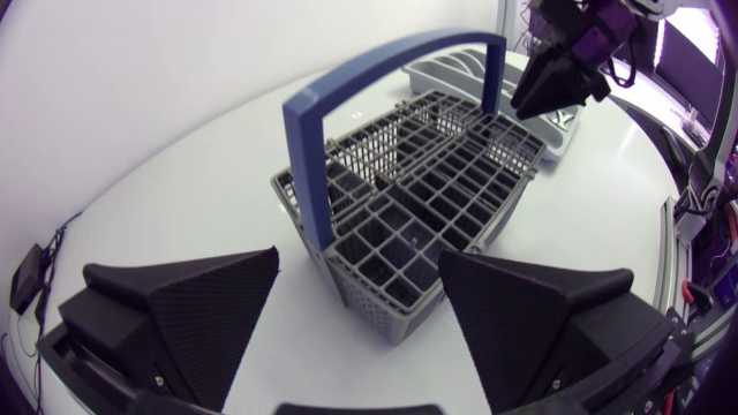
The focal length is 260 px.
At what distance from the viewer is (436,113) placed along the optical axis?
25.6 centimetres

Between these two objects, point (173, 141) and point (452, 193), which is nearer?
point (452, 193)

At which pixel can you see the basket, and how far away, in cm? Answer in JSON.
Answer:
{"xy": [427, 197], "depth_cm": 18.9}

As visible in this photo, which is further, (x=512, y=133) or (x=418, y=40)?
(x=512, y=133)

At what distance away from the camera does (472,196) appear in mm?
173

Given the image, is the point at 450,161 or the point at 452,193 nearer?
the point at 452,193

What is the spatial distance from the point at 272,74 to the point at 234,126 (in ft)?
0.62

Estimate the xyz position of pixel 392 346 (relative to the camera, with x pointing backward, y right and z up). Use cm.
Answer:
(-21.0, 3.2, -14.8)

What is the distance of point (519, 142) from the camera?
21.0 cm

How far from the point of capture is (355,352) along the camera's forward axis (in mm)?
210

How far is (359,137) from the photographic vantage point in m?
0.23

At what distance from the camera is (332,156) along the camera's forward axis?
0.687 ft

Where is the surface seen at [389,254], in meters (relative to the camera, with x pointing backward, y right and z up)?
(-0.158, 0.019, -0.041)

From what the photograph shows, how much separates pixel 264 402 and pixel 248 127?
1.578 ft

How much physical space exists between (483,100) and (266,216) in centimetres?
29.6

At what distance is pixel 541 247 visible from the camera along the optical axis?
259 mm

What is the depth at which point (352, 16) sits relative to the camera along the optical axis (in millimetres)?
637

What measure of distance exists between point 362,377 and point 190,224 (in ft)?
1.03
